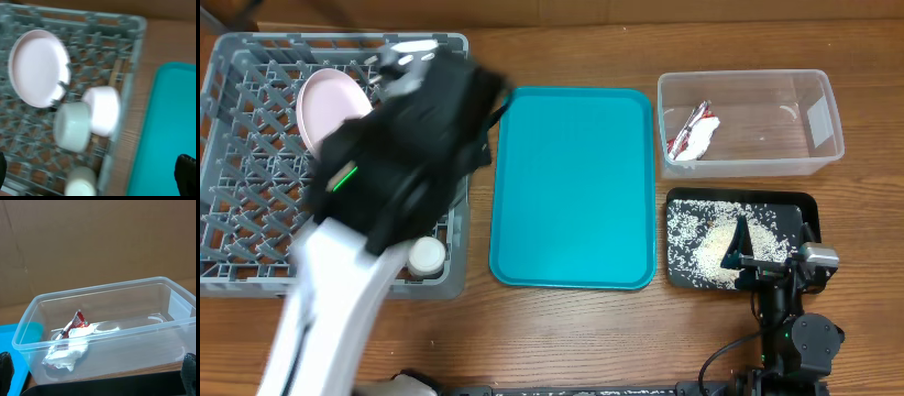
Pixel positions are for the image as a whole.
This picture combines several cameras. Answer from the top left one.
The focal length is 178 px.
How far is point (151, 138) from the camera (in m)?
0.45
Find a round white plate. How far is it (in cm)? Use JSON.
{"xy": [37, 68], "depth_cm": 43.7}
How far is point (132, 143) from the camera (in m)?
0.45
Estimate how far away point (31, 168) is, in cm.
45.5
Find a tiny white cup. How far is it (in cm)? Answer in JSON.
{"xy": [81, 182], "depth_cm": 33.8}
